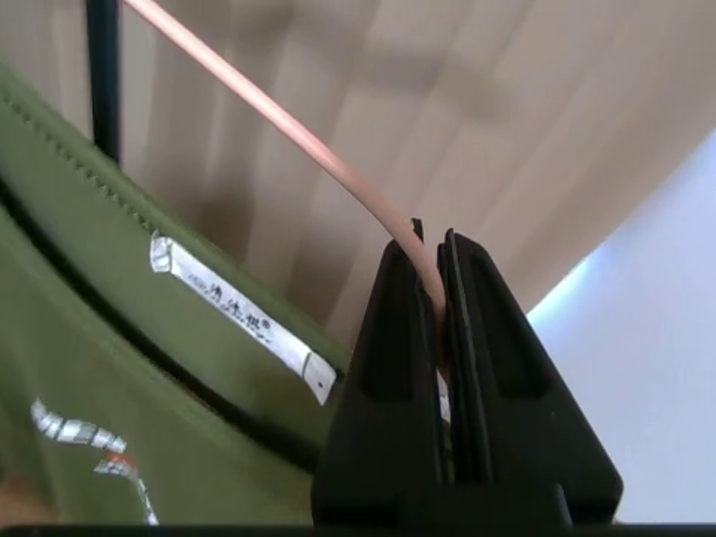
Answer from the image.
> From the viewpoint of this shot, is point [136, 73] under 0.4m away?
No
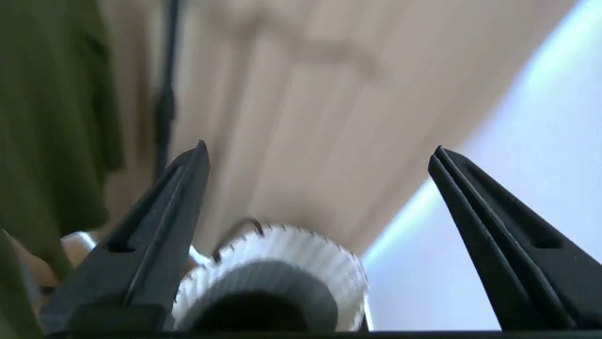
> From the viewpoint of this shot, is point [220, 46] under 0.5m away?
No
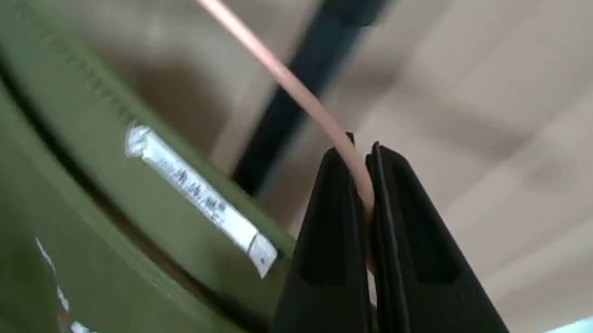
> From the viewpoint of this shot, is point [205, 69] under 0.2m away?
No
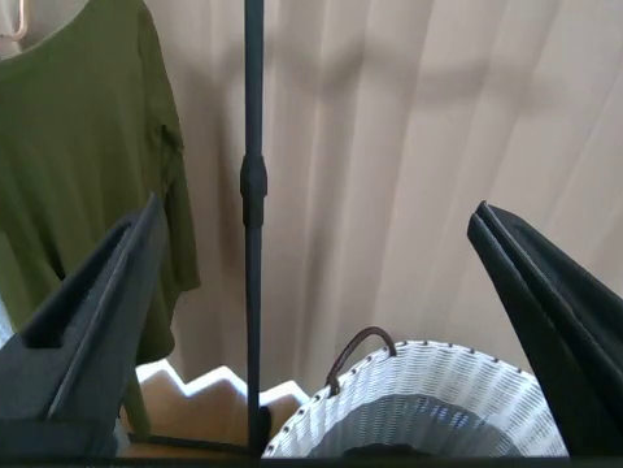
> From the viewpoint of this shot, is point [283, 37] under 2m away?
Yes
